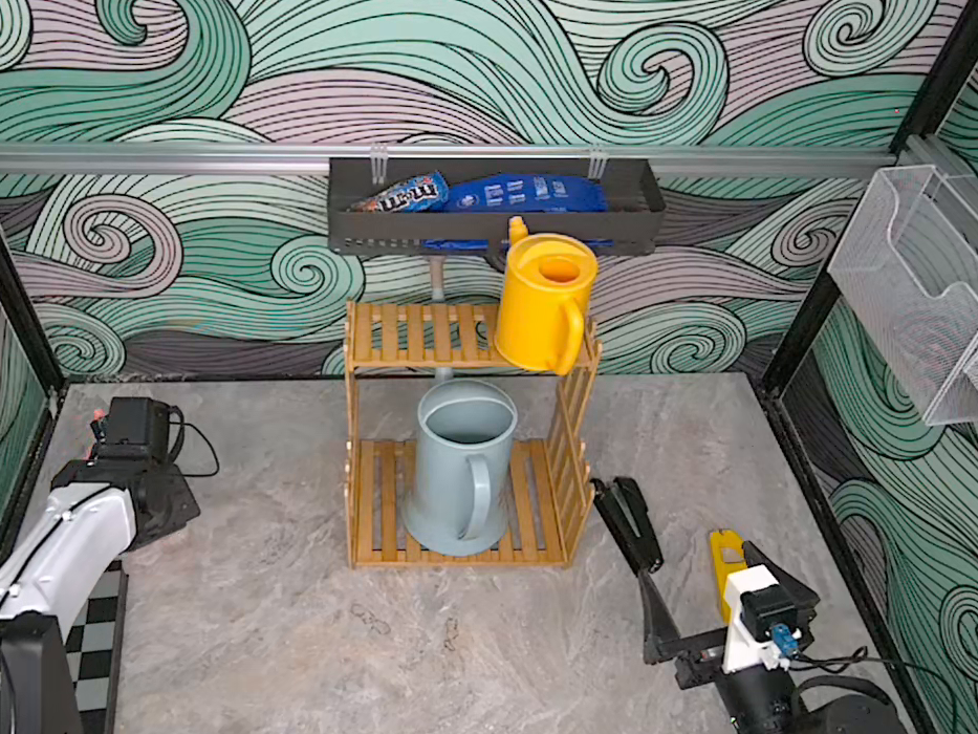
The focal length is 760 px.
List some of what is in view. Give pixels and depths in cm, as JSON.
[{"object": "yellow watering can", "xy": [539, 326], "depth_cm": 79.2}, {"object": "black stapler", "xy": [624, 509], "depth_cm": 105.4}, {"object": "m&m candy packet", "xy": [428, 194], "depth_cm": 93.2}]
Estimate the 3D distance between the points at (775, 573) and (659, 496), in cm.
44.3
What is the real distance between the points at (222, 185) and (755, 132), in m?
0.689
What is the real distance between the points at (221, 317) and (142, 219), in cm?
20.5
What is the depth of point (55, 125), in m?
0.955
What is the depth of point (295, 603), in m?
0.983
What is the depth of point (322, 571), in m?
1.012
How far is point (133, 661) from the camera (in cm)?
92.9
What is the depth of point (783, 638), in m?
0.542
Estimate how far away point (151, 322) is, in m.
1.180
